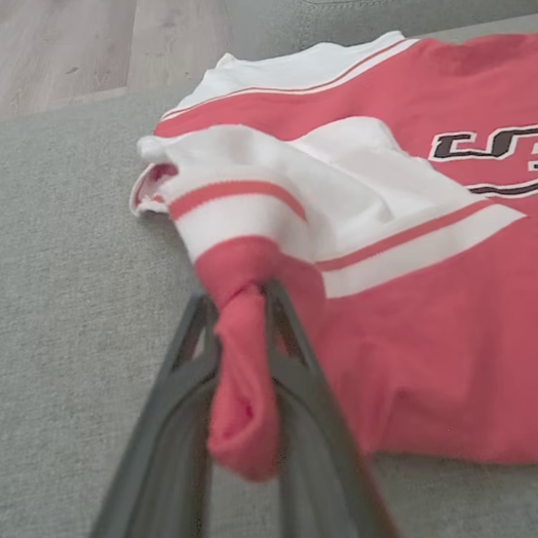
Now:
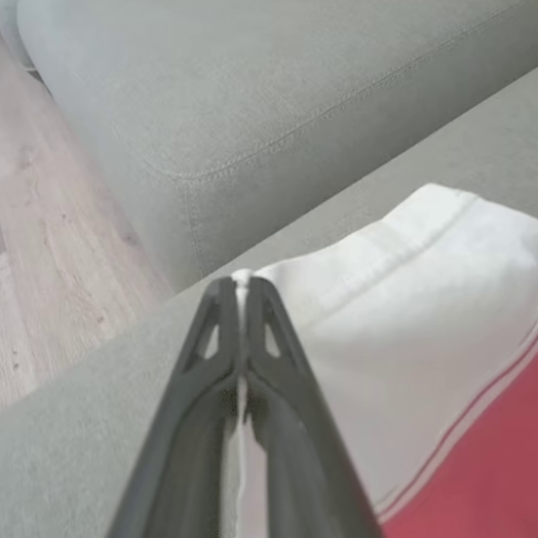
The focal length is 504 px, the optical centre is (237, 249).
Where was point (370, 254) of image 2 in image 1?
moved
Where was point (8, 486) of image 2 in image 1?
[65, 121]
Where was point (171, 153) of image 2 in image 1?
out of view
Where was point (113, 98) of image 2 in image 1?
out of view
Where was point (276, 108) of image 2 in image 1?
out of view
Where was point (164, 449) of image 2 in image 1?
on the gripper
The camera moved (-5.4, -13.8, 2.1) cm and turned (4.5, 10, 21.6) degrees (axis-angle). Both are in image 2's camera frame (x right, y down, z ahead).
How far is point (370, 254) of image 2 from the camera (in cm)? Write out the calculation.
Same point in image 1: it moved, so can't triangulate
Estimated depth ~ 14.9 cm
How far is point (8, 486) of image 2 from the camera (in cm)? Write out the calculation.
Same point in image 1: (65, 121)
Lens distortion: small
Corrected for the turn = (65, 121) rotated by (-4.5, -10, -21.6) degrees = (-67, 247)
Parallax in y = 247 - 486 = -239 px
Pixels from centre = 247 - 249 = -2 px
Depth = (focal length * move down - pixels from centre * move ahead) / parallax = (504 * (-13.8) - (-2) * 2.1) / (-239) = (-6955.2 - (-4.2)) / (-239) = -6951 / (-239) = 29.1 cm
